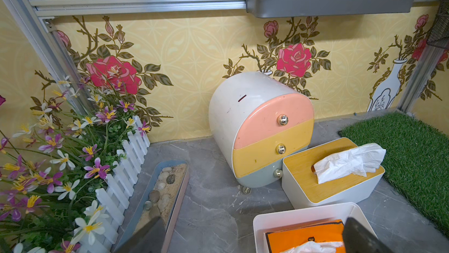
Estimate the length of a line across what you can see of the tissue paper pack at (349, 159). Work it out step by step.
True size ≈ 5.5 cm
Edge pixels: (347, 150), (354, 174)
Size in the image = sqrt((354 - 347)^2 + (174 - 150)^2) = 25 px
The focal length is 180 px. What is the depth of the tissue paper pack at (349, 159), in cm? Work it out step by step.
Distance = focal length * true size / size in the image = 180 * 5.5 / 25 = 39.6 cm
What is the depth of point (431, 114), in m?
0.744
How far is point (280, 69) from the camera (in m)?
0.630
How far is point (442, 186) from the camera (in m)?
0.475
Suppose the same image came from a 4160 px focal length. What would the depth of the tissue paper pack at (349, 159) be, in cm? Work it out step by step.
Distance = focal length * true size / size in the image = 4160 * 5.5 / 25 = 915.2 cm
